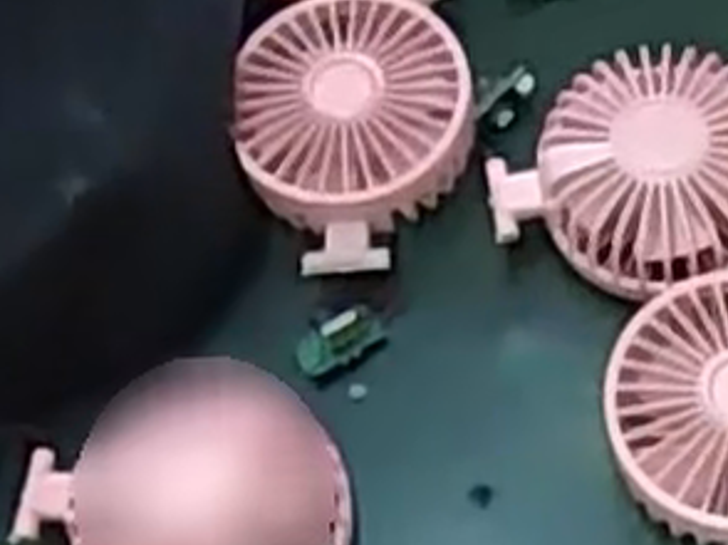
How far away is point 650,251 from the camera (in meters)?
0.643

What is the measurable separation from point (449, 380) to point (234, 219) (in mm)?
95

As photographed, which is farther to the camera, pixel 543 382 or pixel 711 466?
pixel 543 382

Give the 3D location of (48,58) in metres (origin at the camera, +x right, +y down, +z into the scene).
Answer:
(-0.104, -0.071, 0.621)

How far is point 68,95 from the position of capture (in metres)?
0.616

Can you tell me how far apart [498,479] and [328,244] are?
103mm

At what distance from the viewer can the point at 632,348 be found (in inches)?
23.91

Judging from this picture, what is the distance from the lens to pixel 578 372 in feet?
2.147

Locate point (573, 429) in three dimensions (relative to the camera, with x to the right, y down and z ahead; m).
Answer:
(0.073, 0.055, 0.644)

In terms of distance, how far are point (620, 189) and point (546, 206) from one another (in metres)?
0.028

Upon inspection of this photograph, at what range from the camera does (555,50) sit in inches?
28.19

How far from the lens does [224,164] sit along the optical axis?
660 mm

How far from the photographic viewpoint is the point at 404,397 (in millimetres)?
657

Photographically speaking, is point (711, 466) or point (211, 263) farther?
point (211, 263)

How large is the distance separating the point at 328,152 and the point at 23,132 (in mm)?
112

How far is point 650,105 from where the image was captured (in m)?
0.644

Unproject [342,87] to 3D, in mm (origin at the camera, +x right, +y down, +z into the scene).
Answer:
(-8, -67, 668)

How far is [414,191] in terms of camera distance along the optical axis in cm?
66.2

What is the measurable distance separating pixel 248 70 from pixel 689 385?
20.3 cm

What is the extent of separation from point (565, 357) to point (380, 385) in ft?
0.218
